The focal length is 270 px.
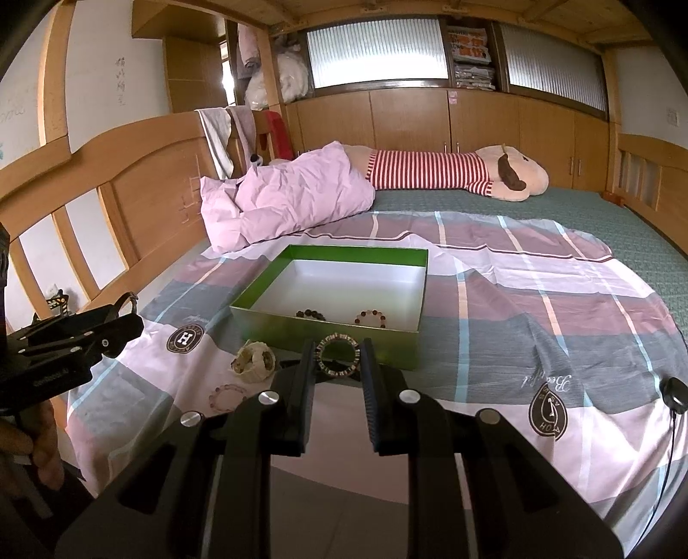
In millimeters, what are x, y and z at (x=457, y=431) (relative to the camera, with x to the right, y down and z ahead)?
(34, 44, 62)

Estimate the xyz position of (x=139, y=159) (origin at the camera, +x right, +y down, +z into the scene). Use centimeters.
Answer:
(-53.0, -31.7, 49.2)

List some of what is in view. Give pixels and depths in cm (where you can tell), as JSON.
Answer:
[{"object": "bed sheet", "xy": [538, 344], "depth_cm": 29.7}, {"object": "small beaded ring bracelet", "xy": [338, 354]}]

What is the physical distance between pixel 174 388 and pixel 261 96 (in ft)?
4.59

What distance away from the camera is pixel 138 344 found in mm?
414

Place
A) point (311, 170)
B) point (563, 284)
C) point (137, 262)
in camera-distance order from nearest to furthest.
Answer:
point (563, 284), point (137, 262), point (311, 170)

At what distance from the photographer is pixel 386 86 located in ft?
3.50

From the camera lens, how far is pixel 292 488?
0.21 metres

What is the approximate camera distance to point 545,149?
0.93 meters

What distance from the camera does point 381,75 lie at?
3.429 feet

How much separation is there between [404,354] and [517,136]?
51.78 inches

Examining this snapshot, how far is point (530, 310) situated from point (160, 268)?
0.87 metres

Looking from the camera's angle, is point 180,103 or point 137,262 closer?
point 137,262

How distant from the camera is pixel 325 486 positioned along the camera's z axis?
208 mm

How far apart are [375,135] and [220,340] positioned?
3.882 feet

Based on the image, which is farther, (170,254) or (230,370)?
(170,254)

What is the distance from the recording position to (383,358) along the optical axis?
324 mm

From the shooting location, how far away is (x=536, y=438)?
19.4 cm
